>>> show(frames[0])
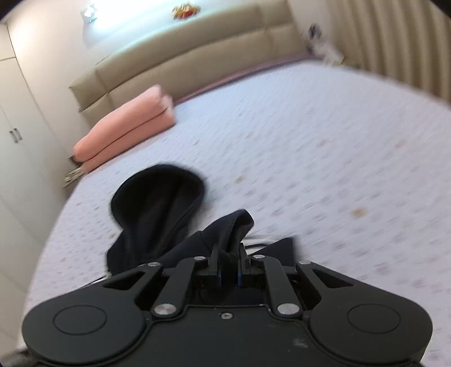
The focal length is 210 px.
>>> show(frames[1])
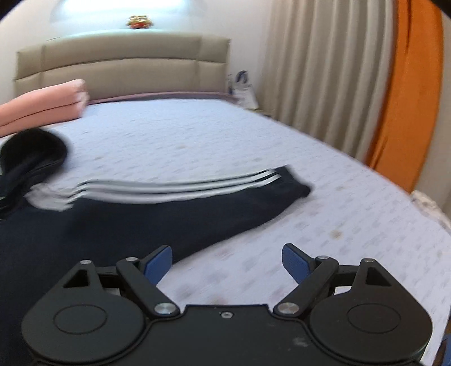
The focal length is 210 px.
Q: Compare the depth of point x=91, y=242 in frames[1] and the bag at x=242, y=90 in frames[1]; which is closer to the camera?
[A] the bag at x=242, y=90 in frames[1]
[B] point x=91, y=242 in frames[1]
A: B
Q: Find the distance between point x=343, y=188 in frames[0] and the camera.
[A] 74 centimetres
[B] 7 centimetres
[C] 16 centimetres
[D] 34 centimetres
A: D
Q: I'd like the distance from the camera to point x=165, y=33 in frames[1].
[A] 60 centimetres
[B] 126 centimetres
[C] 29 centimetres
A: B
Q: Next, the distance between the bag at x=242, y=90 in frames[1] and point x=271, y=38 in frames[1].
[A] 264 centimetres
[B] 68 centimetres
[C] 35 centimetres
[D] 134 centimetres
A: B
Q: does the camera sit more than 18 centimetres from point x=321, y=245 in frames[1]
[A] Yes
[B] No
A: A
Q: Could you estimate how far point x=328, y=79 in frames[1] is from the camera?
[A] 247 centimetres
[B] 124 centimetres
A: B
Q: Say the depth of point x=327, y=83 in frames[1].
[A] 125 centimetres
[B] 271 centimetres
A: A
